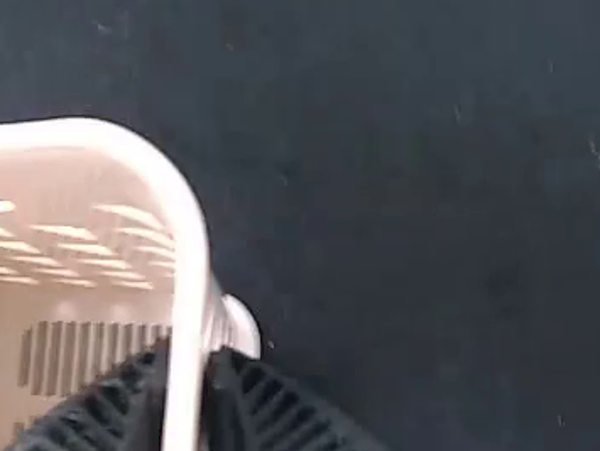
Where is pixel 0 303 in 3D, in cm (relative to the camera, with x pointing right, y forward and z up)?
(-8.5, 21.2, -2.2)

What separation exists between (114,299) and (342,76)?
0.336ft

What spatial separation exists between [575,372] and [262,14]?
14.9cm

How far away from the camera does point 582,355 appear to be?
230 millimetres

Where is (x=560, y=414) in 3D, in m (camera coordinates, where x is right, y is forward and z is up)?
(0.076, 0.226, -0.056)

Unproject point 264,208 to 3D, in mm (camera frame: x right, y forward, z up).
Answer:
(-11, 239, 5)

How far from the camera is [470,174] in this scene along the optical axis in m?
0.243

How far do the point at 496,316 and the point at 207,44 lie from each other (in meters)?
0.126

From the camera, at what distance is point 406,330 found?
231 millimetres

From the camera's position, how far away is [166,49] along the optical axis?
25.2 centimetres

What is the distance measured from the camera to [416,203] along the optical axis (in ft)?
0.790

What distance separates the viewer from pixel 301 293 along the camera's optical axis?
0.765ft

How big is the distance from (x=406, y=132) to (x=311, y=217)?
4.1cm

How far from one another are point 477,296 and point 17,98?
15.9cm

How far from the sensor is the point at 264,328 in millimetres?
230

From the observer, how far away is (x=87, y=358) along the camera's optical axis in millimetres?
214

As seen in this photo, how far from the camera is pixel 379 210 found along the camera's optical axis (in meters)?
0.240

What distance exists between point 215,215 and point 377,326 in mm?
61
